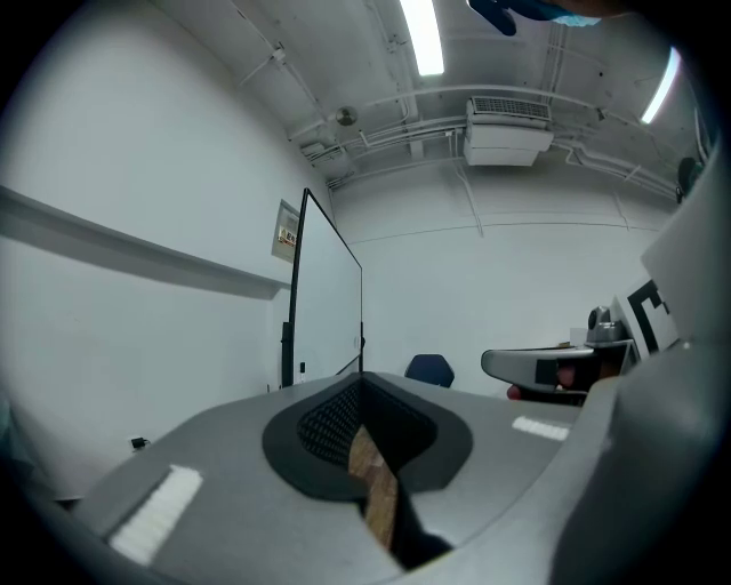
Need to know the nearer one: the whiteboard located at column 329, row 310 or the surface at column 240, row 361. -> The whiteboard located at column 329, row 310 is closer.
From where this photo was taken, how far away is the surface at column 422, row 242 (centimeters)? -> I'd say 186.3 cm.
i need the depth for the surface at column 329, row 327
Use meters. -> Somewhere near 0.892 m.
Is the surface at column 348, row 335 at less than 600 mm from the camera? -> No
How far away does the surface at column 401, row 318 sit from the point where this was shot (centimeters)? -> 181.1 cm from the camera.
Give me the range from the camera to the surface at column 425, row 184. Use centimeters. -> Around 195.6 cm.
